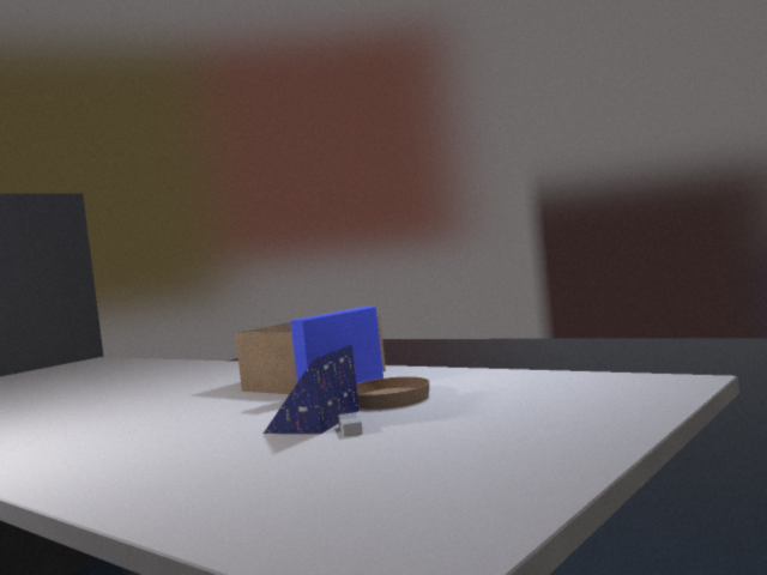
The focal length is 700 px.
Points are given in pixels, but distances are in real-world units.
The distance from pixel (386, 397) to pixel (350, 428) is 0.15 meters.
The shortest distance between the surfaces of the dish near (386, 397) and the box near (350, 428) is 0.09 meters.
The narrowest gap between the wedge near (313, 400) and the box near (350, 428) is 0.01 meters.
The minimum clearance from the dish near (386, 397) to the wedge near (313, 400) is 0.01 meters.
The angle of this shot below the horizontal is 3°.
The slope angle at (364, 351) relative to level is 90°.
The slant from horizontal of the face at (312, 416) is 90°.
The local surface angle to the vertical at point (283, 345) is 0°.
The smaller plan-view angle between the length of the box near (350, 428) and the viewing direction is 10°.
